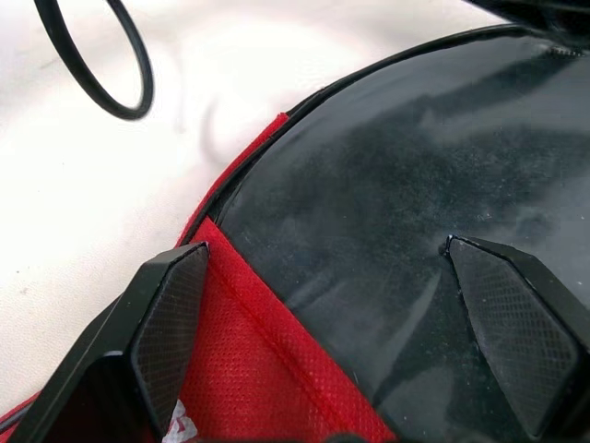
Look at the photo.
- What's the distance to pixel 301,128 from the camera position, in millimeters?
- Roughly 126mm from the viewpoint.
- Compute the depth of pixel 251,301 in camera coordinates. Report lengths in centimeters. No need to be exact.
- Its depth is about 10cm.
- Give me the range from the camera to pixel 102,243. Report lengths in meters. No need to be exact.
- Approximately 0.13m.
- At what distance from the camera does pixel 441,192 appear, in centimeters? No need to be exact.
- Estimated at 11cm.
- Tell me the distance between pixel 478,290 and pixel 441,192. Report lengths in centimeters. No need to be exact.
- Estimated: 4cm.
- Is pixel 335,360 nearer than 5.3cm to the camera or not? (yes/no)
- No.
